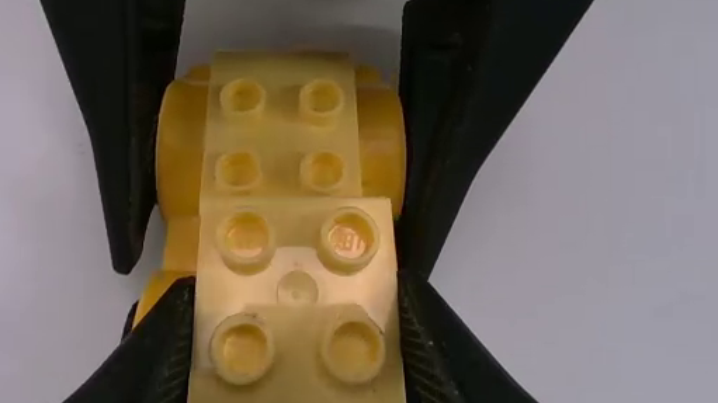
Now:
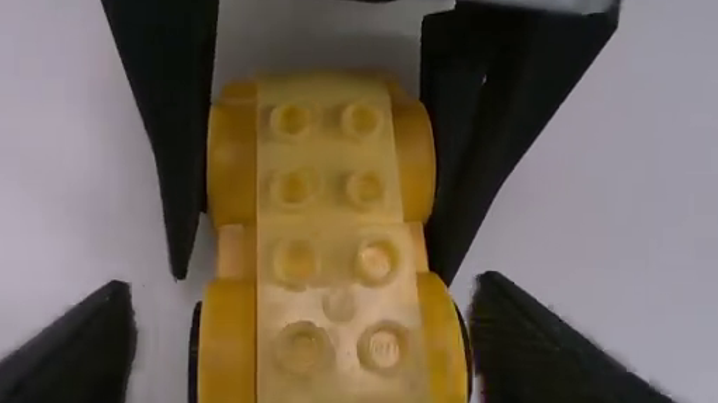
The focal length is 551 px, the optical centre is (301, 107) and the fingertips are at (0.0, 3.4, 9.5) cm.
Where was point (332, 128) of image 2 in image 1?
[288, 107]
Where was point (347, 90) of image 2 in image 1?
[309, 69]
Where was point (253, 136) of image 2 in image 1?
[203, 115]
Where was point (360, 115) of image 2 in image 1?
[319, 94]
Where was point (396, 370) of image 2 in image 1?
[365, 387]
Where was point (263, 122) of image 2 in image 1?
[213, 99]
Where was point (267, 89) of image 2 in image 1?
[222, 66]
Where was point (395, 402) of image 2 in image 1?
out of view
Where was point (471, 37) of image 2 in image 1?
[446, 14]
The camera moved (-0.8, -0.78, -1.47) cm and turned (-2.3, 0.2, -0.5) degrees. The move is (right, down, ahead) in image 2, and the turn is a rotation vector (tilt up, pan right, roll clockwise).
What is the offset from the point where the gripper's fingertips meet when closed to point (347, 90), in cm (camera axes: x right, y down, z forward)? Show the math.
In image 1: (309, 69)
Lens distortion: small
With the camera's turn undone = (309, 69) rotated by (2.3, -0.2, 0.5) degrees = (308, 47)
Parallax in y = 47 - 90 = -43 px
Pixels from centre = 47 - 107 = -60 px
Depth = (focal length * move down - pixels from centre * move ahead) / parallax = (551 * (-0.78) - (-60) * (-1.47)) / (-43) = (-429.78 - 88.2) / (-43) = -517.98 / (-43) = 12.0 cm
Right of the camera = (x - centre x) * depth / focal length = (347 - 301) * 12.0 / 551 = 1.0 cm
Down from the camera = (y - centre y) * depth / focal length = (90 - 107) * 12.0 / 551 = -0.4 cm
Offset = (right, down, depth) - fingertips = (1.0, -0.4, 12.0) - (0.0, 3.4, 9.5) = (1.0, -3.8, 2.5) cm
If I closed now, would that point be between the fingertips? no
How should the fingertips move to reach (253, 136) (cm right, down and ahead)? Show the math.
In image 1: (203, 115)
Lens distortion: small
With the camera's turn undone = (203, 115) rotated by (2.3, -0.2, 0.5) degrees = (201, 92)
Parallax in x = 201 - 253 = -52 px
Pixels from centre = 201 - 301 = -100 px
Depth = (focal length * move right - pixels from centre * move ahead) / parallax = (551 * (-0.8) - (-100) * (-1.47)) / (-52) = (-440.8 - 147) / (-52) = -587.8 / (-52) = 11.3 cm
Right of the camera = (x - centre x) * depth / focal length = (253 - 301) * 11.3 / 551 = -1.0 cm
Down from the camera = (y - centre y) * depth / focal length = (136 - 107) * 11.3 / 551 = 0.6 cm
Offset = (right, down, depth) - fingertips = (-1.0, 0.6, 11.3) - (0.0, 3.4, 9.5) = (-1.0, -2.8, 1.8) cm
If I closed now, would that point be between the fingertips? no
